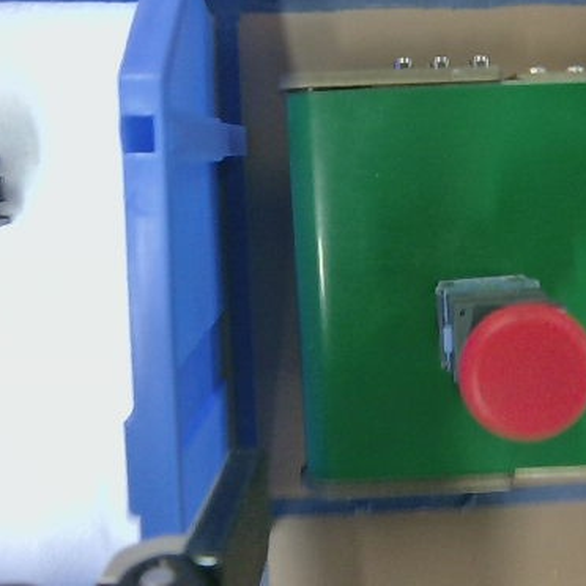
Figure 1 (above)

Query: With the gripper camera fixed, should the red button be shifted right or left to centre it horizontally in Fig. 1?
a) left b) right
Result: a)
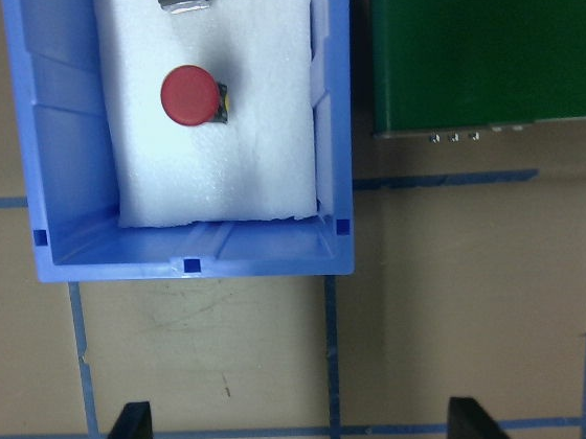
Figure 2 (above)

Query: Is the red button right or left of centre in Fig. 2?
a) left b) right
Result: a)
